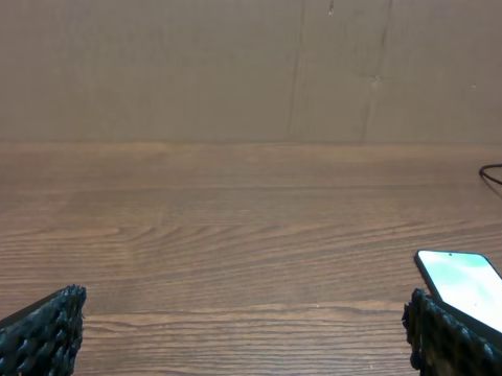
From the tips of the fingers, how far forward along the approach axis is the phone at x=464, y=281? [inches] Number only.
7.4
Relative to my fingertips, how far to the side is the phone at x=464, y=281? [inches]
right 8.3
